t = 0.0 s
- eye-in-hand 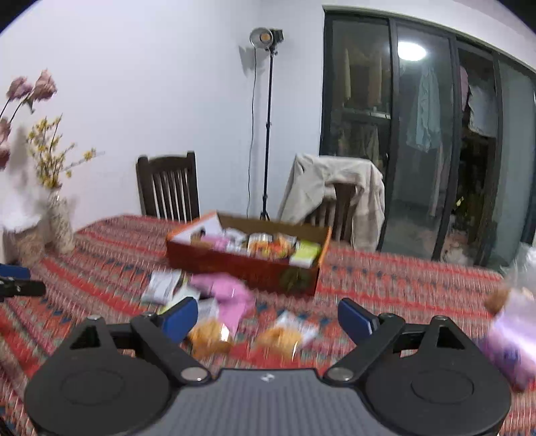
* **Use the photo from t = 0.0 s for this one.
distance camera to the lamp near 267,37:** 1.37 metres
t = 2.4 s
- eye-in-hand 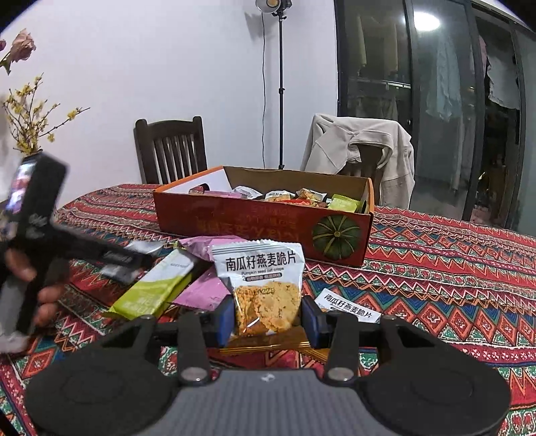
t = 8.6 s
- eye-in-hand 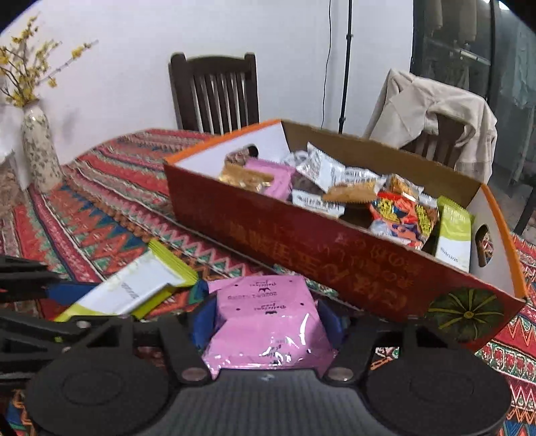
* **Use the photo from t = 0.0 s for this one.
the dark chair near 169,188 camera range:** 1.12 metres
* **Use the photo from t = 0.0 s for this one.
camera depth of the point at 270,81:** 1.60 metres
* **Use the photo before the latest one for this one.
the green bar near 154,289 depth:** 0.22 metres
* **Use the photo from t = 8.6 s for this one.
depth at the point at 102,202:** 0.30 metres
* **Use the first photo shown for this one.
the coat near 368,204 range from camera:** 1.19 metres
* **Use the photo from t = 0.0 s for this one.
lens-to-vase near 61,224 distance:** 0.51 metres
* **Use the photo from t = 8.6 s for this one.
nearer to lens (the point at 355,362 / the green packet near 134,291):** The point at 355,362
